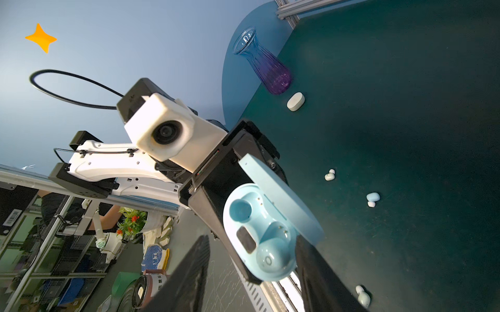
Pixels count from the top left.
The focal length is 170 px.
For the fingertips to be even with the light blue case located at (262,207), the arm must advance 0.02 m.
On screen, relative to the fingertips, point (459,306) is lower.
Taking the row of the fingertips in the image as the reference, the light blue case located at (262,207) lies above it.
